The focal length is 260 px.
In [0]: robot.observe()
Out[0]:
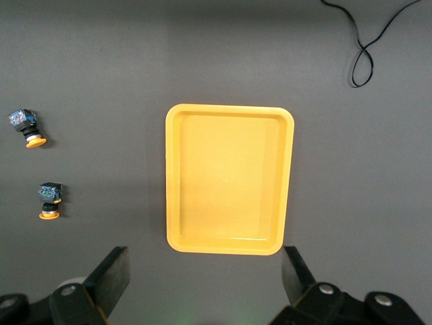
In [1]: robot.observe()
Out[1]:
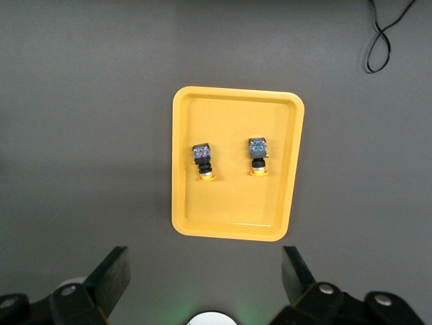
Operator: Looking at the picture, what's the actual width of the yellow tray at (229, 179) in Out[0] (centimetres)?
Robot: 27
